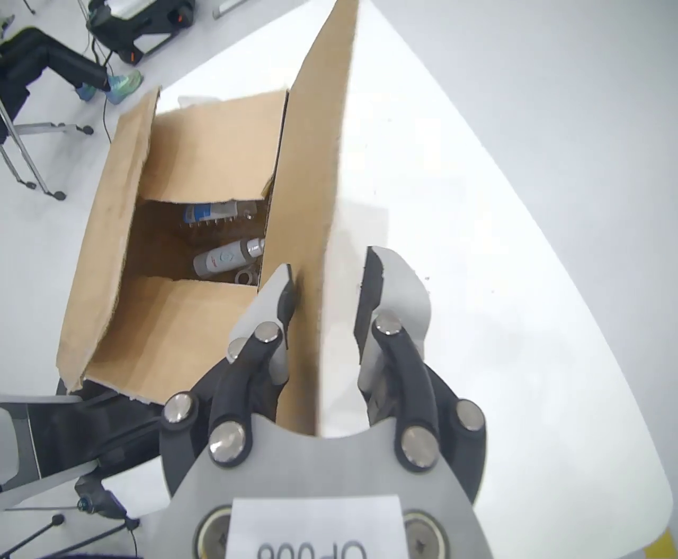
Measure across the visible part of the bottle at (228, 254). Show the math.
True size ≈ 3.6 cm
Opposite edges: (225, 244), (234, 269)
Size in pixels = sqrt((234 - 225)^2 + (269 - 244)^2) = 27 px
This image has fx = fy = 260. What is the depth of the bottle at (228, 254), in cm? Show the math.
Distance = focal length * true size / size in pixels = 260 * 3.6 / 27 = 34.7 cm
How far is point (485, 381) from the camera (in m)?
0.283
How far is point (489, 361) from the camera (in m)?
0.286
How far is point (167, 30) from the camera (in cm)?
149.7
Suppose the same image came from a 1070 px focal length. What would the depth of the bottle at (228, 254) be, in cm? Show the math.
Distance = focal length * true size / size in pixels = 1070 * 3.6 / 27 = 142.7 cm
